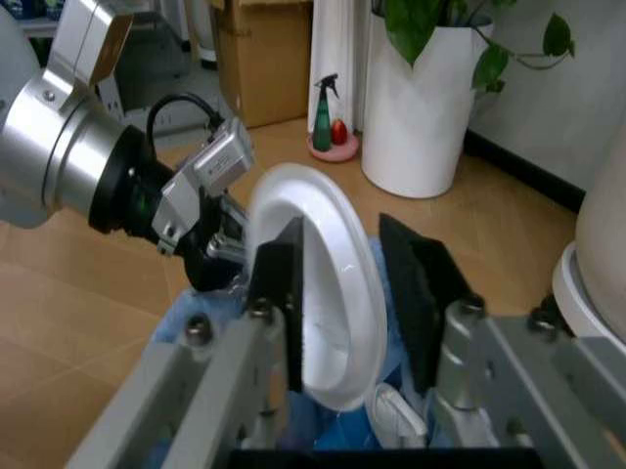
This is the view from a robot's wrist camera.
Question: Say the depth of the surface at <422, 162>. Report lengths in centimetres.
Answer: ~105 centimetres

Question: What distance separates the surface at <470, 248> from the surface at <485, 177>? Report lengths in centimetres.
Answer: ~40 centimetres

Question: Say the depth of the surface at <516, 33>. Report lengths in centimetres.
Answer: ~113 centimetres

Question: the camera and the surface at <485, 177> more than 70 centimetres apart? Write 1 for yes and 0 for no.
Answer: 1

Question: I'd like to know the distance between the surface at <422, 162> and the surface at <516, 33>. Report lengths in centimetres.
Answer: ~53 centimetres

